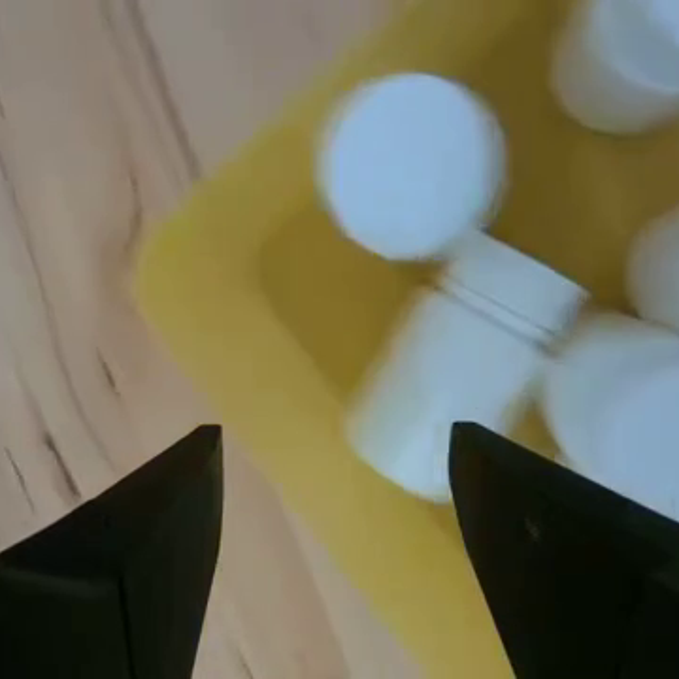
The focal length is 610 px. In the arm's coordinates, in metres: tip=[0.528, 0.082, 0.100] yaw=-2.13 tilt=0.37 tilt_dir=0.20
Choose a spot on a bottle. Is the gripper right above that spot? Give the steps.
Bottle: pixel (457, 374)
Going straight down, the gripper lands at: (383, 396)
Error right in the picture ≈ 0.020 m
Error up in the picture ≈ 0.008 m
Picture right, in the arm's axes = (cos(yaw), sin(yaw)) = (cos(-2.13), sin(-2.13)) = (-0.531, -0.848)
Picture up, in the arm's axes = (-sin(yaw), cos(yaw)) = (0.848, -0.531)
Move = error right × picture right + error up × picture up = 0.020 × (-0.531, -0.848) + 0.008 × (0.848, -0.531) = (-0.004, -0.021) m
Goal = tip + move = (0.528, 0.082) + (-0.004, -0.021) = (0.524, 0.061) m
Length of the move = √((-0.004)² + (-0.021)²) = 0.021 m
Lined up (within 0.02 m)? 0.021 ≥ 0.02, so no
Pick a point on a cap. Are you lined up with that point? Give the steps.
Cap: pixel (410, 172)
Going straight down, the gripper lands at: (383, 396)
Error right in the picture ≈ 0.009 m
Error up in the picture ≈ 0.053 m
Picture right, in the arm's axes = (cos(yaw), sin(yaw)) = (cos(-2.13), sin(-2.13)) = (-0.531, -0.848)
Picture up, in the arm's axes = (-sin(yaw), cos(yaw)) = (0.848, -0.531)
Move = error right × picture right + error up × picture up = 0.009 × (-0.531, -0.848) + 0.053 × (0.848, -0.531) = (0.040, -0.036) m
Goal = tip + move = (0.528, 0.082) + (0.040, -0.036) = (0.568, 0.046) m
Length of the move = √(0.040² + (-0.036)²) = 0.054 m
Lined up (within 0.02 m)? 0.054 ≥ 0.02, so no
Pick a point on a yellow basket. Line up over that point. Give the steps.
Yellow basket: pixel (272, 304)
Going straight down, the gripper lands at: (383, 396)
Error right in the picture ≈ -0.041 m
Error up in the picture ≈ 0.025 m
Picture right, in the arm's axes = (cos(yaw), sin(yaw)) = (cos(-2.13), sin(-2.13)) = (-0.531, -0.848)
Picture up, in the arm's axes = (-sin(yaw), cos(yaw)) = (0.848, -0.531)
Move = error right × picture right + error up × picture up = -0.041 × (-0.531, -0.848) + 0.025 × (0.848, -0.531) = (0.043, 0.021) m
Goal = tip + move = (0.528, 0.082) + (0.043, 0.021) = (0.571, 0.103) m
Length of the move = √(0.043² + 0.021²) = 0.048 m
Lined up before moving (within 0.02 m)? 0.048 ≥ 0.02, so no
